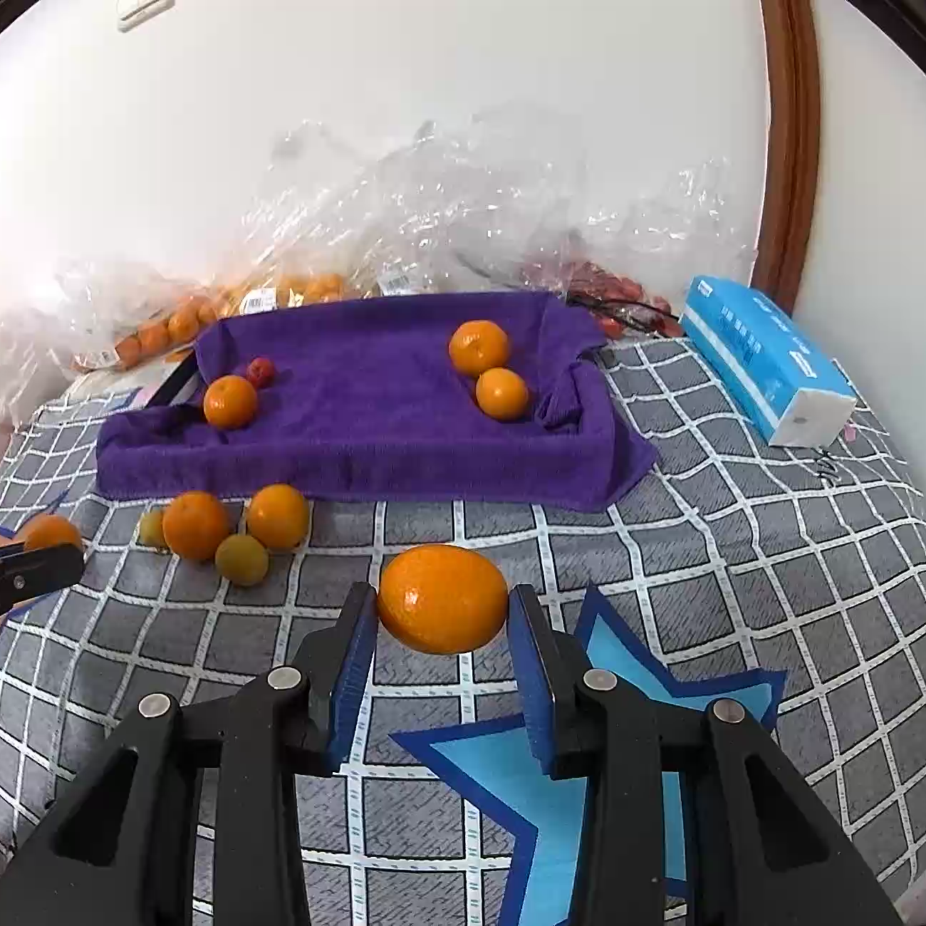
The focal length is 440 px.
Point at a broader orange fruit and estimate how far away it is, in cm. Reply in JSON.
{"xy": [442, 597], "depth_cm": 10.9}
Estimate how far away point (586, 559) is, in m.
0.200
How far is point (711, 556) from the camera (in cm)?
18.5
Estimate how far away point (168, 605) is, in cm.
19.9
